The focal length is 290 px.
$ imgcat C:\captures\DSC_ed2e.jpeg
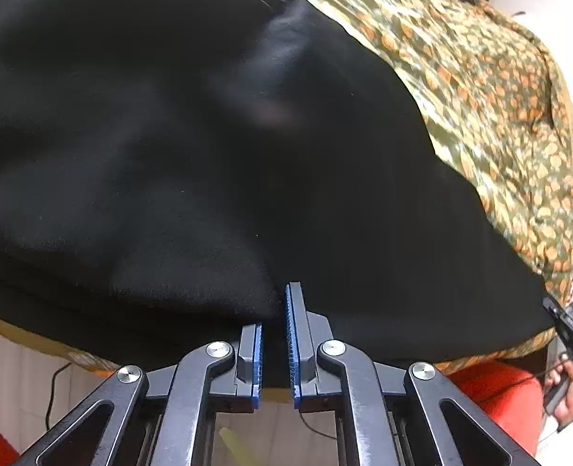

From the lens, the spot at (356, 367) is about 70 mm away.
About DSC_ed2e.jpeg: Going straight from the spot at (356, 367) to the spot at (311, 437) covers 772 mm.
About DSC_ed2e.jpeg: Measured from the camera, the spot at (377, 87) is 189 mm away.
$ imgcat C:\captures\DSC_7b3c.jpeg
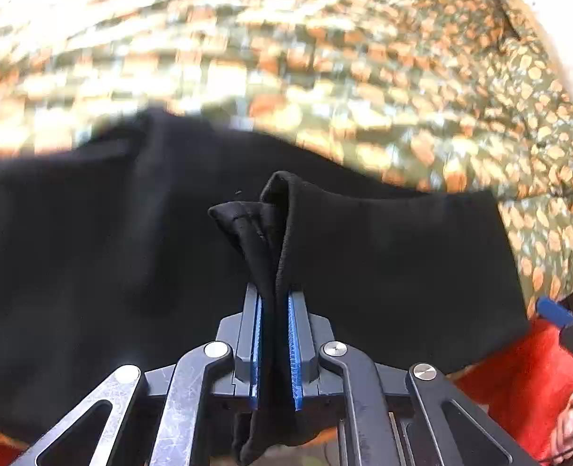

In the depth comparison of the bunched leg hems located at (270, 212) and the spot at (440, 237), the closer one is the bunched leg hems located at (270, 212).
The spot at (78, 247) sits 155 mm from the camera.
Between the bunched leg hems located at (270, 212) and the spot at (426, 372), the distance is 95 mm.
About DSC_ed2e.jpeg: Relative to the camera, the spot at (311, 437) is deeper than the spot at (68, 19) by 569 mm.
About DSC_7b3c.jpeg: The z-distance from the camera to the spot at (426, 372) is 70 mm.
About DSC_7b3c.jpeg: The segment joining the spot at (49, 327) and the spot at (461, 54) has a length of 1013 mm.
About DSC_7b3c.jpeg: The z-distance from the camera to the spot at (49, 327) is 127 mm.
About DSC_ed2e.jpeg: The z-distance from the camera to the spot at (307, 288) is 135 mm.
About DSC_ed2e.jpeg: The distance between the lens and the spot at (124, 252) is 90 mm.
